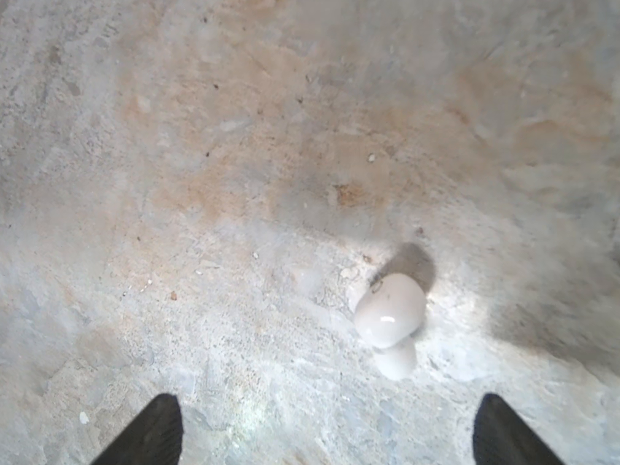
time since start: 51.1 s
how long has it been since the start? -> it's been 51.1 s since the start.
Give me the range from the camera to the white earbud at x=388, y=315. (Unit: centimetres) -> About 11.5 cm
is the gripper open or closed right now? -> it's open
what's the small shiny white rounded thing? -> it looks like an earbud.
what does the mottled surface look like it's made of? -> stone or concrete
